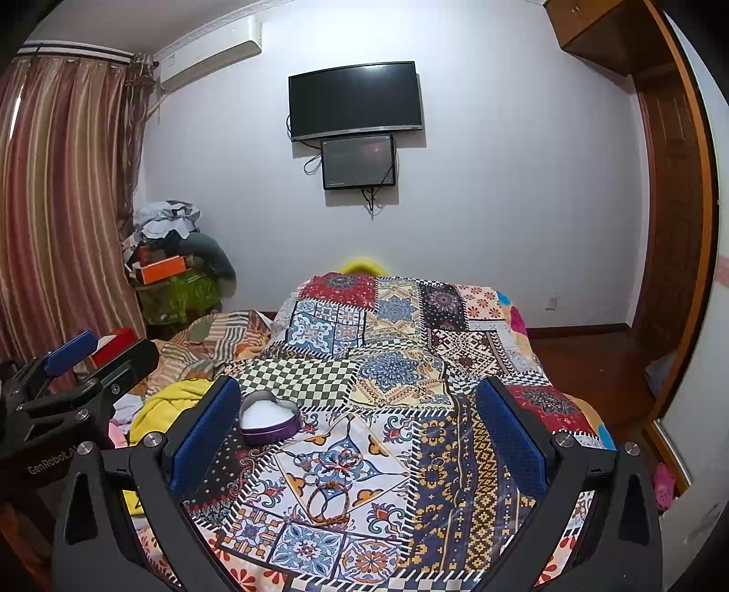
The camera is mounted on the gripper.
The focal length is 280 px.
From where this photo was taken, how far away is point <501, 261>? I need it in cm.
150.3 cm
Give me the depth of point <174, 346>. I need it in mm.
916 mm
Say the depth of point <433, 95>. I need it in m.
1.212 m
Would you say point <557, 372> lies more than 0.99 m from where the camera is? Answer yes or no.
yes
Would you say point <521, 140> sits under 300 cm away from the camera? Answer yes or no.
yes
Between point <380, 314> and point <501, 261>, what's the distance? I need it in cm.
106.3 cm
